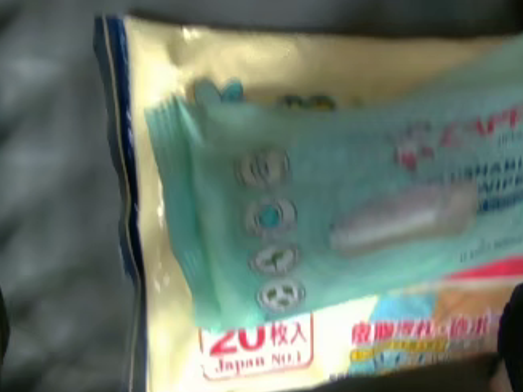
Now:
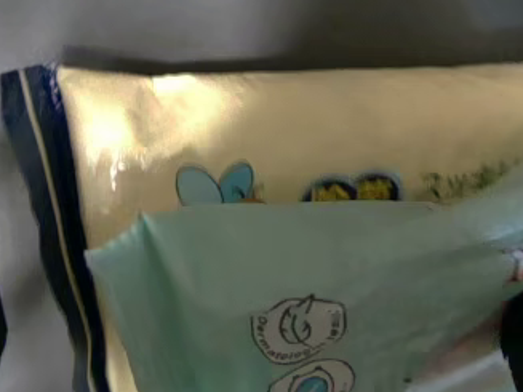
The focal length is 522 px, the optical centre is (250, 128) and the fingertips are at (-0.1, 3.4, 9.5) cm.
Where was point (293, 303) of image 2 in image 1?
[258, 150]
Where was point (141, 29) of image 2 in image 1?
[181, 1]
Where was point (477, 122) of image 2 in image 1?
[386, 68]
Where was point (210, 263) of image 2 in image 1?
[212, 122]
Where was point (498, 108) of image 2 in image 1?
[399, 58]
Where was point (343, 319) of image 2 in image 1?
[288, 167]
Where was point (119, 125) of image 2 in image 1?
[160, 53]
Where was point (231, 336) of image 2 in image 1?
[221, 167]
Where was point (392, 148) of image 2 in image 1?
[332, 80]
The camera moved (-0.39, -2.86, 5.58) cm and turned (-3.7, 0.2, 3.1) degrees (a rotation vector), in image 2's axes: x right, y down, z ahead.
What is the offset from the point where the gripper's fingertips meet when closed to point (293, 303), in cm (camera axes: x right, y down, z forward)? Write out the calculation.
Same point in image 1: (258, 150)
Lens distortion: small
With the camera's turn undone = (258, 150) rotated by (3.7, -0.2, -3.1) degrees = (256, 116)
Shift in y = 116 - 303 = -187 px
Pixels from centre = 116 - 128 = -12 px
Depth = (focal length * move down - pixels from centre * move ahead) / shift = (522 * (-2.86) - (-12) * 5.58) / (-187) = (-1492.92 - (-66.96)) / (-187) = -1425.96 / (-187) = 7.6 cm
Right of the camera = (x - centre x) * depth / focal length = (293 - 250) * 7.6 / 522 = 0.6 cm
Down from the camera = (y - centre y) * depth / focal length = (303 - 128) * 7.6 / 522 = 2.5 cm
From the fingertips = (right, down, depth) - fingertips = (0.6, 2.5, 7.6) - (-0.1, 3.4, 9.5) = (0.7, -0.9, -1.9) cm
Is that point where the fingertips would close? maybe
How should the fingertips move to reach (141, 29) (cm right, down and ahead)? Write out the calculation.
Same point in image 1: (181, 1)
Lens distortion: small
With the camera's turn undone = (181, 1) rotated by (3.7, -0.2, -3.1) degrees = (170, -31)
Shift in y = -31 - 29 = -60 px
Pixels from centre = -31 - 128 = -159 px
Depth = (focal length * move down - pixels from centre * move ahead) / shift = (522 * (-2.86) - (-159) * 5.58) / (-60) = (-1492.92 - (-887.22)) / (-60) = -605.7 / (-60) = 10.1 cm
Right of the camera = (x - centre x) * depth / focal length = (141 - 250) * 10.1 / 522 = -2.1 cm
Down from the camera = (y - centre y) * depth / focal length = (29 - 128) * 10.1 / 522 = -1.9 cm
From the fingertips = (right, down, depth) - fingertips = (-2.1, -1.9, 10.1) - (-0.1, 3.4, 9.5) = (-2.0, -5.3, 0.6) cm
Is that point where the fingertips would close? no
